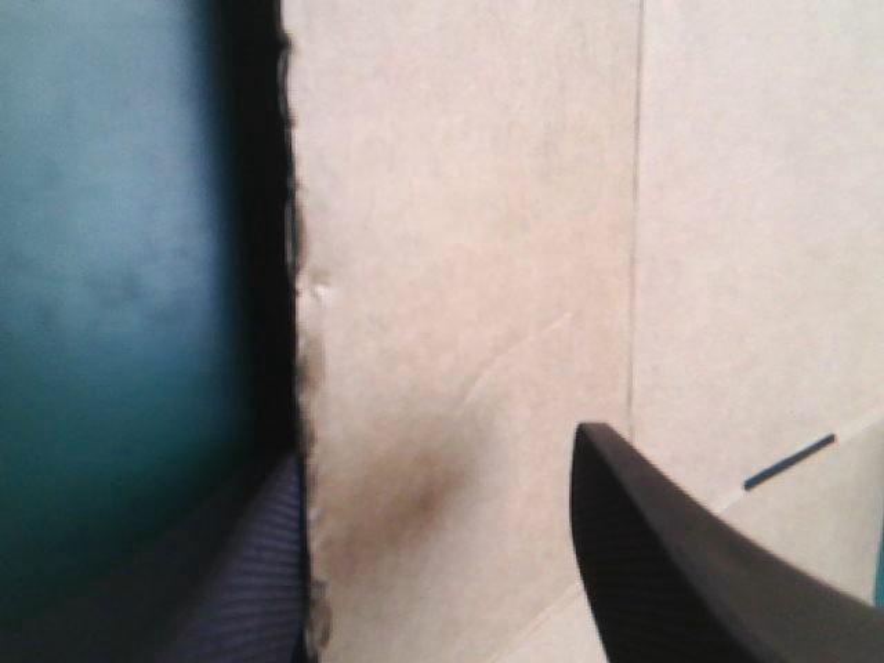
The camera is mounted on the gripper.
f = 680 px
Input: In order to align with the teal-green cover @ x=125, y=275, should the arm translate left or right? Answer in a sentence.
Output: With the gripper as reference, the teal-green cover @ x=125, y=275 sits to the left.
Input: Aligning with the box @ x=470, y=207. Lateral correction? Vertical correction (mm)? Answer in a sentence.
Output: The horizontal and vertical correction to target the box @ x=470, y=207 is 5 mm right and 43 mm up.
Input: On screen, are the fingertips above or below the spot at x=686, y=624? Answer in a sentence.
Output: The fingertips appear above the spot at x=686, y=624 in the picture.
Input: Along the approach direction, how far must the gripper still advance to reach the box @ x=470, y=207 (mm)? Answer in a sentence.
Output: In the gripper's forward direction, the gap from the tips to the box @ x=470, y=207 measures 21 mm.
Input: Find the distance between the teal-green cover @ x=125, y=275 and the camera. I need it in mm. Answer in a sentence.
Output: Judging by eye, the teal-green cover @ x=125, y=275 is 93 mm from the camera.
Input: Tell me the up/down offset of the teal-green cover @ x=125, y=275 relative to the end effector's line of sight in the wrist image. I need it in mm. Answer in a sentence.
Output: For the arm to point straight at the teal-green cover @ x=125, y=275, its up/down shift in the gripper's own frame is 42 mm up.
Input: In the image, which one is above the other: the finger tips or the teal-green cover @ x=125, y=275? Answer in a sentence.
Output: The teal-green cover @ x=125, y=275 appears above the finger tips in the image.
